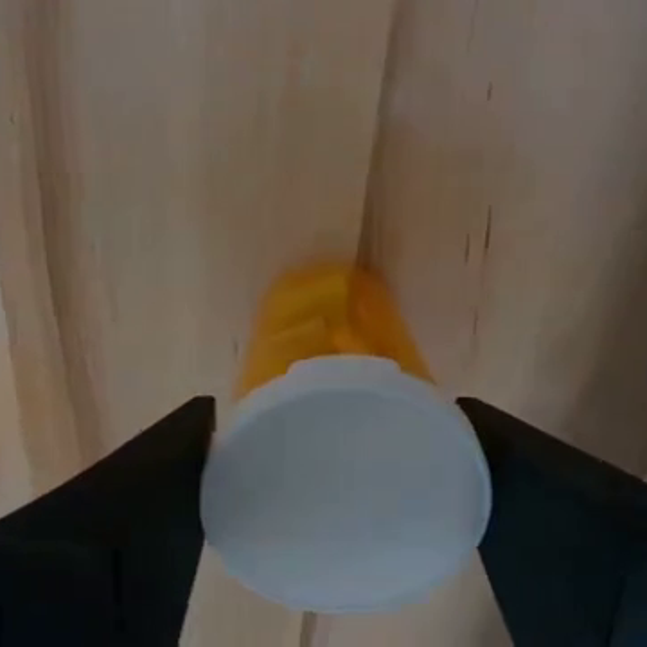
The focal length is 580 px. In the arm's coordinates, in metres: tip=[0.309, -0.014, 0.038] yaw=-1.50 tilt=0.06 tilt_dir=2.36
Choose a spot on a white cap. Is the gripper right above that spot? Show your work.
White cap: pixel (347, 500)
Where the gripper would land: (343, 430)
Gap right in the image ≈ 0.000 m
Gap up in the image ≈ 0.005 m (measured in the arm's xy plane; from this camera angle, the point appears below the landing spot)
Image right, in the arm's axes = (cos(yaw), sin(yaw)) = (cos(-1.50), sin(-1.50)) = (0.071, -0.997)
Image up, in the arm's axes = (-sin(yaw), cos(yaw)) = (0.997, 0.071)
Move = gap right × image right + gap up × image up = 0.000 × (0.071, -0.997) + 0.005 × (0.997, 0.071) = (0.005, 0.000) m
New position = tip + move = (0.309, -0.014) + (0.005, 0.000) = (0.314, -0.014) m
Length of the move = √(0.005² + 0.000²) = 0.005 m
Lined up (within 0.02 m)? 0.005 < 0.02, so yes
